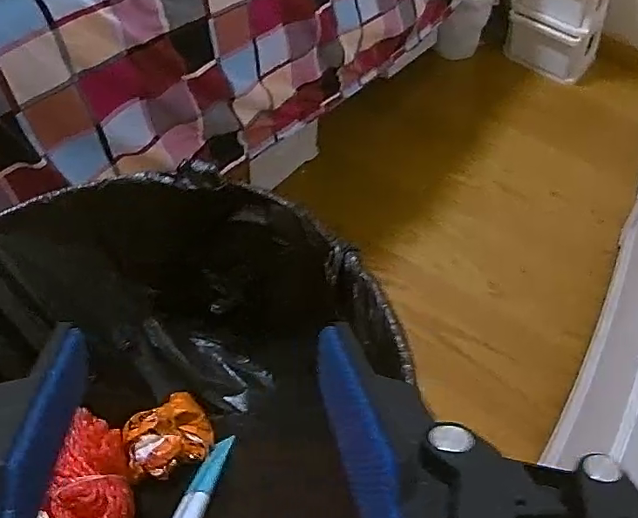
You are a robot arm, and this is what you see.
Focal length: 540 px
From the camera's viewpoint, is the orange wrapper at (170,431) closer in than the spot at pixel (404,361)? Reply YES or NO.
NO
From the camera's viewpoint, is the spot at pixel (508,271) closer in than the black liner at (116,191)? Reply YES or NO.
NO
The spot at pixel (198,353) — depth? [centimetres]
About 34.5 cm
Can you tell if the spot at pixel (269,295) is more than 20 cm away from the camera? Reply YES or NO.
YES
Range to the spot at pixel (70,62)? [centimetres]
About 45.7 cm
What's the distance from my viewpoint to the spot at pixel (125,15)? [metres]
About 0.491 m
